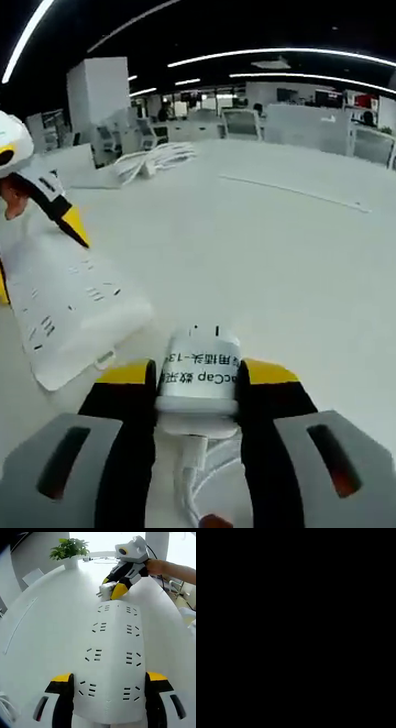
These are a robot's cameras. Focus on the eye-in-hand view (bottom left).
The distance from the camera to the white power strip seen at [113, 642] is 11.6 cm.
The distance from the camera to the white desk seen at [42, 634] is 18.1 cm.
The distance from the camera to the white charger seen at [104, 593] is 20.5 cm.
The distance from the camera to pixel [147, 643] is 13.7 cm.
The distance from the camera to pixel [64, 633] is 17.2 cm.
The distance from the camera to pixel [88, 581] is 32.6 cm.
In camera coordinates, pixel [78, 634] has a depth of 16.7 cm.
